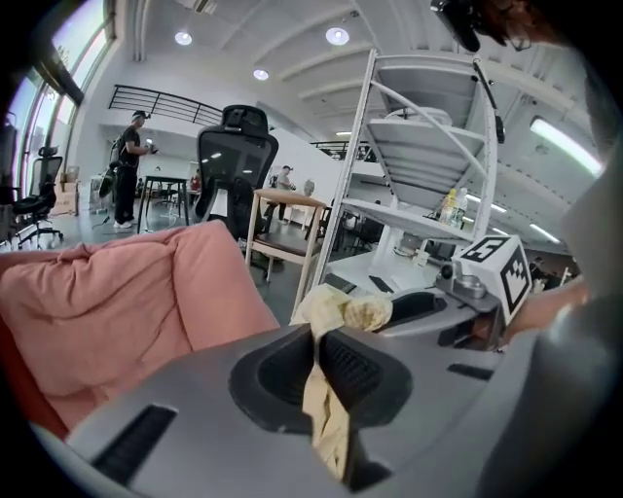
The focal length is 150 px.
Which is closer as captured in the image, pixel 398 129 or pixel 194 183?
pixel 398 129

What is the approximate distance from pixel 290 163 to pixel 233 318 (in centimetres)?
533.7

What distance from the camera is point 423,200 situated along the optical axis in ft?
4.915

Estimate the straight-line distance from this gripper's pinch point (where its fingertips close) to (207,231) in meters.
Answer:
0.295

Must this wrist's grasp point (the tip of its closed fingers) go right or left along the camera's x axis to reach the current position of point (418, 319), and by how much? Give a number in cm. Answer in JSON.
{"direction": "right", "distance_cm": 9.3}

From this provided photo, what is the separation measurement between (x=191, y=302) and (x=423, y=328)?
0.344 metres

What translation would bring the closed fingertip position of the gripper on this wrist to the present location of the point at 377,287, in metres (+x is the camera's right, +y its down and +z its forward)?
(0.300, 0.131, 0.546)

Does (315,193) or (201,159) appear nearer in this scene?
(201,159)

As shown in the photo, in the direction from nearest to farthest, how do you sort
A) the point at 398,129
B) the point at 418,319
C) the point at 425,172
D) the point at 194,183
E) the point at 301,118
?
the point at 418,319 → the point at 398,129 → the point at 425,172 → the point at 194,183 → the point at 301,118

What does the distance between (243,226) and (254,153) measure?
1.499 ft

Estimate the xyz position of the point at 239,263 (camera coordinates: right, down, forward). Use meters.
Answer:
(-0.148, 0.029, 0.279)

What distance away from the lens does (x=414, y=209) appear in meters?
1.982

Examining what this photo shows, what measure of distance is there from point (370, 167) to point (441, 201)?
3.983 meters

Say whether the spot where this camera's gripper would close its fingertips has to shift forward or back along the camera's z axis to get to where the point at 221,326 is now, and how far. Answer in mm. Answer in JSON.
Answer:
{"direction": "forward", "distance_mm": 107}

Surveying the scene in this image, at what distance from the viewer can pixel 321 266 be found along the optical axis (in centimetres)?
75.1

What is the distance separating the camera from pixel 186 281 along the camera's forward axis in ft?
0.730

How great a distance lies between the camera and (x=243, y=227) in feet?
2.954

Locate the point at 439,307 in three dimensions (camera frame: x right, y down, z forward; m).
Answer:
(0.137, 0.064, 0.123)

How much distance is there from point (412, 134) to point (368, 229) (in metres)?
2.433

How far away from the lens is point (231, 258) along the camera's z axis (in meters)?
0.268

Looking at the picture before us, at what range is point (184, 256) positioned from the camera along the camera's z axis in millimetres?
232

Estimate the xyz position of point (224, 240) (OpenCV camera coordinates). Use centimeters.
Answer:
(-18.4, -1.7, 27.9)

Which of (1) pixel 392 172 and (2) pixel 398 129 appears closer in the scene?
(2) pixel 398 129

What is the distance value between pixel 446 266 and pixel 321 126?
7.728 meters

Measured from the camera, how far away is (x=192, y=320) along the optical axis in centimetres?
21.3

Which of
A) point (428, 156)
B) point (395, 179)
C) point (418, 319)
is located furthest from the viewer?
point (395, 179)

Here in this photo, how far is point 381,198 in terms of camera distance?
485.4cm
